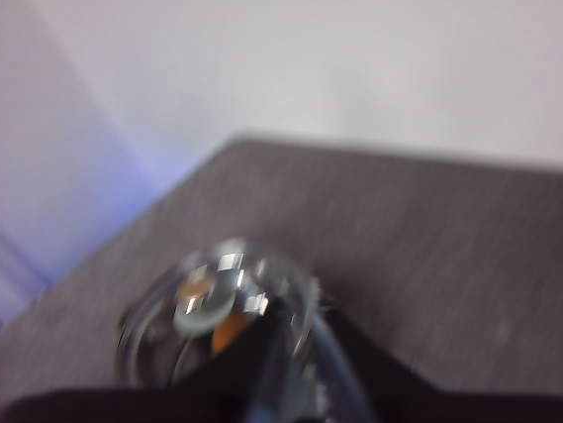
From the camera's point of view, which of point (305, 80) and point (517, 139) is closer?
point (517, 139)

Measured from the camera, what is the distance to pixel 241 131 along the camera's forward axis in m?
1.18

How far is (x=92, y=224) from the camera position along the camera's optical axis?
159.3 cm

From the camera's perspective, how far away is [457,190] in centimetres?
75.2

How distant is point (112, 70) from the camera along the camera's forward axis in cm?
135.4

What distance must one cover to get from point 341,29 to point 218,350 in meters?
0.58

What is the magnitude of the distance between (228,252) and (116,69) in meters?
0.96

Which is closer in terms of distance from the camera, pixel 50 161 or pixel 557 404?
pixel 557 404

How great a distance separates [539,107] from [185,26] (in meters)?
0.75

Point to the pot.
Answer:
[226,320]

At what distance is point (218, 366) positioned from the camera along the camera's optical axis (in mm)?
87

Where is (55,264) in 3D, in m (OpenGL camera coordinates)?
(-0.760, -0.178, -1.549)

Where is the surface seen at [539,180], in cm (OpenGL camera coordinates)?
(41.6, 5.0, -70.6)

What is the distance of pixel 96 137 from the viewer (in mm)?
1509

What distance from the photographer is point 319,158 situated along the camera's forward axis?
97.0 centimetres

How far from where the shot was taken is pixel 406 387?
79 millimetres

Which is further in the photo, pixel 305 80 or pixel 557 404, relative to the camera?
pixel 305 80

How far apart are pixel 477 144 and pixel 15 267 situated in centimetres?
140.2
